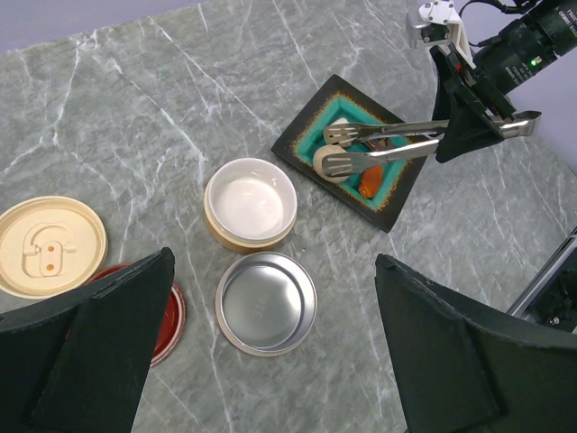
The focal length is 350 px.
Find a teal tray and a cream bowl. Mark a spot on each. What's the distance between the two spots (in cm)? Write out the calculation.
Teal tray: pixel (337, 99), depth ≈ 58.0 cm
Cream bowl: pixel (251, 193), depth ≈ 47.3 cm
Difference across the image ≈ 20.9 cm
Depth difference = 58.0 - 47.3 = 10.7 cm
Total distance = √(difference across the image² + depth difference²) = √(20.9² + 10.7²) = 23.5 cm
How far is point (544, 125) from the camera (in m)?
0.75
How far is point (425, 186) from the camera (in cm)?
58.4
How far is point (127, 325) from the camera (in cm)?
10.8
